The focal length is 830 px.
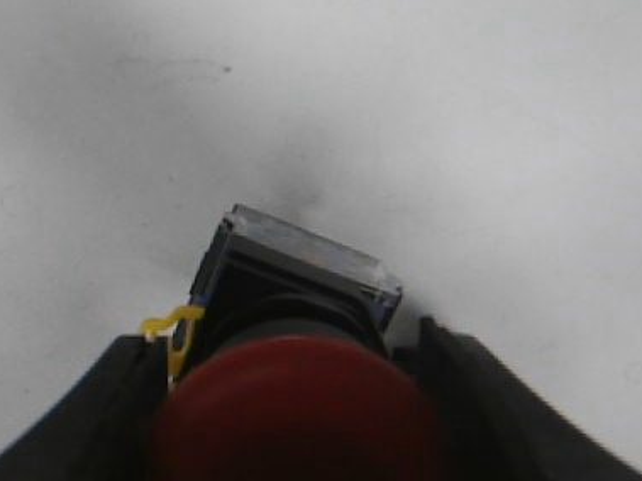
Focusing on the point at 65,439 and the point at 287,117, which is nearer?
the point at 65,439

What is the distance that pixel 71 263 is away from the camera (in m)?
0.19

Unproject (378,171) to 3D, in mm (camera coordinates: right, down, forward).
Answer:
(14, -16, 197)

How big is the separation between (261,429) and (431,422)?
2.2 cm

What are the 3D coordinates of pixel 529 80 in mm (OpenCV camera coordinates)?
(50, -38, 199)

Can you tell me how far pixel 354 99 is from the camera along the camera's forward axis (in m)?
0.19

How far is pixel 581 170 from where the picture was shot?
8.20 inches

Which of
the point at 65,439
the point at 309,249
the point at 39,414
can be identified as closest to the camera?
the point at 65,439

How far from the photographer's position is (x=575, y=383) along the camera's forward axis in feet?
0.73

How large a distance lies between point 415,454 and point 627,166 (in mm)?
133

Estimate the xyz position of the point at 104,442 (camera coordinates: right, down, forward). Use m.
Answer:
(-0.023, 0.022, 0.090)

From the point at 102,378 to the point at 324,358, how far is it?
29mm

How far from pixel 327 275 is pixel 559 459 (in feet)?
0.25

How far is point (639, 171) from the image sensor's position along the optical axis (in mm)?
212

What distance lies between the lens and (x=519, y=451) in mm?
90

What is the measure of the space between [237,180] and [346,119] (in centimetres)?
2.9

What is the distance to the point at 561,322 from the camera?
21.8 centimetres

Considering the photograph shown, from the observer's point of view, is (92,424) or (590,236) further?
(590,236)

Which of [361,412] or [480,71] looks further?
[480,71]

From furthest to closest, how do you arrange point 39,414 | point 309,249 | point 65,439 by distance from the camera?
point 39,414 > point 309,249 > point 65,439

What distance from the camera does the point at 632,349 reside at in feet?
0.74

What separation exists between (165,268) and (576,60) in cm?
11.0

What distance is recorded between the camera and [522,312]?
0.705 ft
